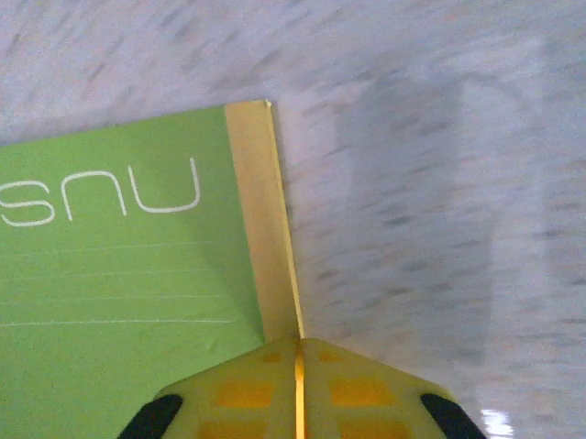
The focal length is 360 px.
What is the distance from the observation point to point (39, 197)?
3.95 inches

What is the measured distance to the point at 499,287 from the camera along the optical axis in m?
0.080

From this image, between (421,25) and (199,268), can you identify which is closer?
(421,25)

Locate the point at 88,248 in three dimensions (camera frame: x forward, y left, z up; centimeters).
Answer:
(10.2, 5.8, -0.8)

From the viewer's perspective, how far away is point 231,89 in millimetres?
85

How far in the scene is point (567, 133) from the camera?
0.070 m

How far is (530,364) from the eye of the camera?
8.3 cm

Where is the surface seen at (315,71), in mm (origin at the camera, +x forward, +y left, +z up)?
(79, -5, 33)

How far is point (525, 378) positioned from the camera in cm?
8.4

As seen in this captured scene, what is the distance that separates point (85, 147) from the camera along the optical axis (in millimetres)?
93

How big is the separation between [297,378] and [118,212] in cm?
6.4

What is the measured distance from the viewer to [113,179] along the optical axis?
94mm

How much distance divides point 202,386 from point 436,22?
0.276 feet

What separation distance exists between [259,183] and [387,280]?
0.039 metres

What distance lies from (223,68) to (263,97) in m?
0.012

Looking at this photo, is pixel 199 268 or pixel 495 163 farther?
pixel 199 268

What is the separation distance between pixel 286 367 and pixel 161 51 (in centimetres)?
7.8

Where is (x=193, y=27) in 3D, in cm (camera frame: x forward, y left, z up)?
(8.3, 2.3, 4.5)

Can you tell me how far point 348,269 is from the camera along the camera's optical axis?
8.8 cm

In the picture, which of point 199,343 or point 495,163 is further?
point 199,343
